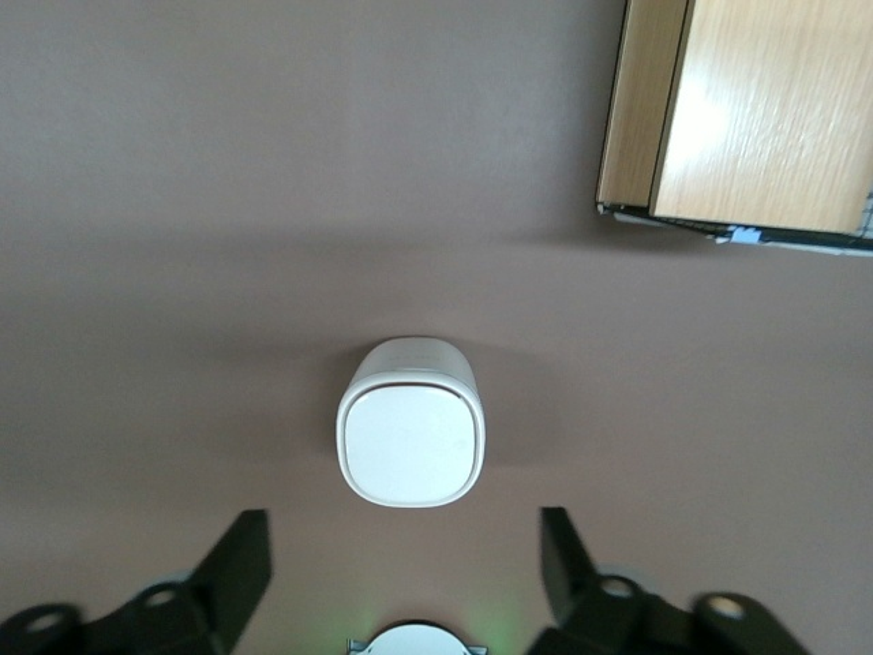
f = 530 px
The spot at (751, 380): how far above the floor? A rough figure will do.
About 0 cm
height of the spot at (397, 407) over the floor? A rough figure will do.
About 13 cm
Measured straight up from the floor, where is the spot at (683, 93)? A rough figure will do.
About 15 cm
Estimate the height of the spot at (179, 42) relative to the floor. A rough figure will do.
About 0 cm
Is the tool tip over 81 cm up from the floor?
No
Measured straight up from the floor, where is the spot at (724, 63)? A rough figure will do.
About 15 cm
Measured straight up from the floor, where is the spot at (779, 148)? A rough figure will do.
About 15 cm
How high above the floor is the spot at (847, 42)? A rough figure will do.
About 15 cm
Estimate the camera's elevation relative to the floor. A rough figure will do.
About 56 cm
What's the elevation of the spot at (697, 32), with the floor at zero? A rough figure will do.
About 15 cm
